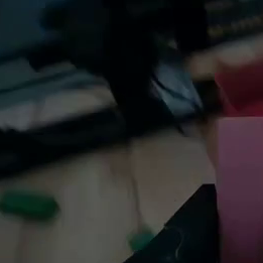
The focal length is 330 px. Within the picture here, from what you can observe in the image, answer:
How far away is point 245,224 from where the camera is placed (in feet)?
0.260

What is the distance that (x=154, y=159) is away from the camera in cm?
41.0

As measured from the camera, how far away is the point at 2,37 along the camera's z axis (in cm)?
71.4

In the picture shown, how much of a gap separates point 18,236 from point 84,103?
0.757ft

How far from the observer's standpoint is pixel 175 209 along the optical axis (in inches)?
13.52

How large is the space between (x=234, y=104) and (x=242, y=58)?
144 millimetres

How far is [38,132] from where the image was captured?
1.578 feet

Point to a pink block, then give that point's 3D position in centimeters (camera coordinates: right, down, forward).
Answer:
[244,184], at (3.0, 1.4, 8.2)

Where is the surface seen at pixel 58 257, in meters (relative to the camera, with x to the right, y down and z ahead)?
(-0.071, 0.127, 0.350)

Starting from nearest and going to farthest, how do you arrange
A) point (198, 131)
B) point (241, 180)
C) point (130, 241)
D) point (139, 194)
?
point (241, 180), point (130, 241), point (139, 194), point (198, 131)

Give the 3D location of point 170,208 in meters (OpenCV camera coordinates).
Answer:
(0.042, 0.082, 0.347)

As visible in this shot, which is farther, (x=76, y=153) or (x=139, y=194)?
(x=76, y=153)

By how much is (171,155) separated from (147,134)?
5.8cm

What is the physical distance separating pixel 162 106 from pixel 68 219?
18.0cm

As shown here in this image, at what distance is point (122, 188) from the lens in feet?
1.284

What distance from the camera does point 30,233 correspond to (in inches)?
15.21

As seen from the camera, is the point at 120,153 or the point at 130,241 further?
the point at 120,153

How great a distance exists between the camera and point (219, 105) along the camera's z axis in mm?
433
